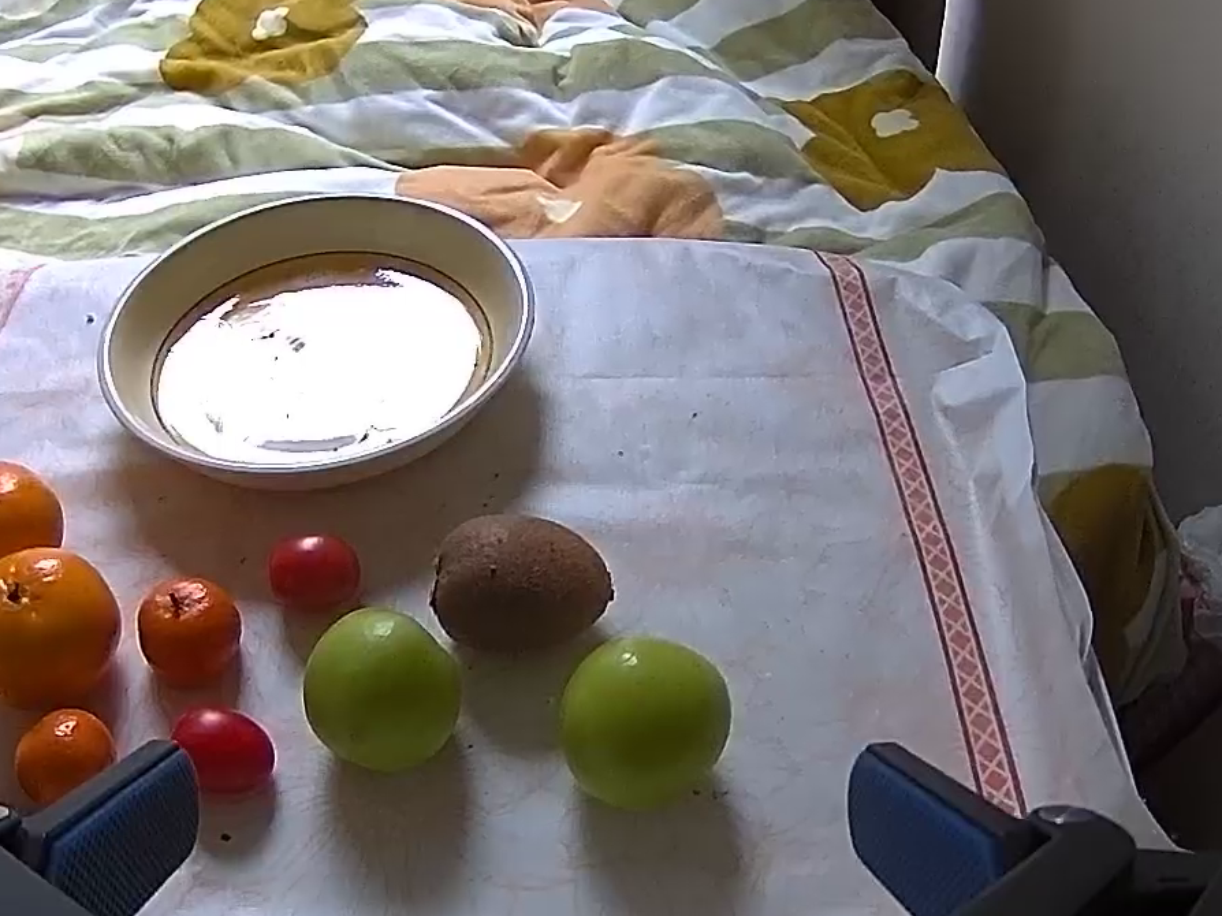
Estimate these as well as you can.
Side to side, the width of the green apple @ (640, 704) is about 53 millimetres.
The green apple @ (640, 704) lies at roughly 305 millimetres from the camera.
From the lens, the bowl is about 479 millimetres away.
